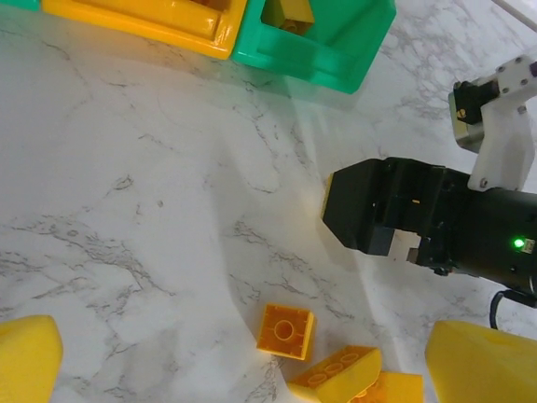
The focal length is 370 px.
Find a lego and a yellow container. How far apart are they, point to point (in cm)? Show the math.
Lego: at (343, 375), depth ≈ 23.9 cm
Yellow container: at (201, 27), depth ≈ 24.3 cm
Offset in the image plane ≈ 24.9 cm
Depth offset = 24.3 − 23.9 = 0.4 cm
Distance = √(offset in the image plane² + depth offset²) = √(24.9² + 0.4²) = 24.9 cm
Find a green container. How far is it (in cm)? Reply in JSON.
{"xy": [332, 56], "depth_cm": 28.7}
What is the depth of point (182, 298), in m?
0.24
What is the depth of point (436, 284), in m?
0.35
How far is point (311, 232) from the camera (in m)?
0.29
